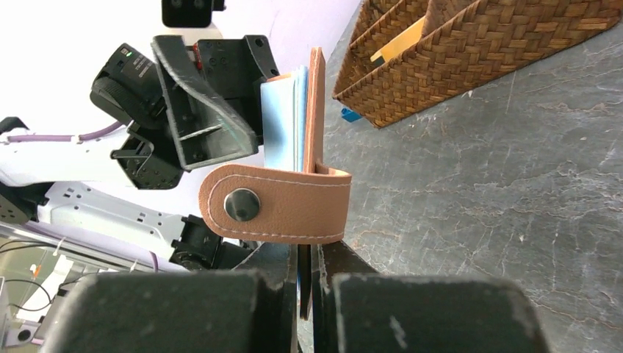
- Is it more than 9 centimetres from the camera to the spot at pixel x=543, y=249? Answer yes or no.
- yes
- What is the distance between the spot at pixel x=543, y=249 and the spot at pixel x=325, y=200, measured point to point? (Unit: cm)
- 18.2 centimetres
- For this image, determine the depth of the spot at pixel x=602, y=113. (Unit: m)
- 0.202 metres
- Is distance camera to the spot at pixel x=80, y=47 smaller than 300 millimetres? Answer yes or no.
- no
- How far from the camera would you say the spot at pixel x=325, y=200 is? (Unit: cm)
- 9.0 centimetres
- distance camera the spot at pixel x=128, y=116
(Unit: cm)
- 31.9 centimetres
